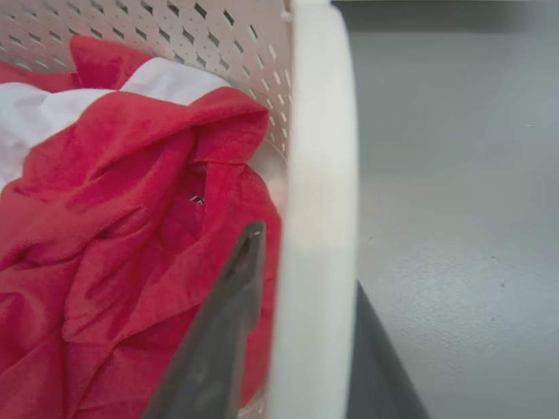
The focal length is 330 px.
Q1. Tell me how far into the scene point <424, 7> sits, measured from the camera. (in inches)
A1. 7.9 in

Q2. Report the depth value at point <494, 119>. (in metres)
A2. 0.175 m

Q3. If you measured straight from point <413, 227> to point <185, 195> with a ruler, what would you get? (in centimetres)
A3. 11.8 cm

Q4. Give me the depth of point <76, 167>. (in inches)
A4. 5.4 in

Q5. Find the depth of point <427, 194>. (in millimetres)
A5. 176 mm

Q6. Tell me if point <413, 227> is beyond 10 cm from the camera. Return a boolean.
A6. true

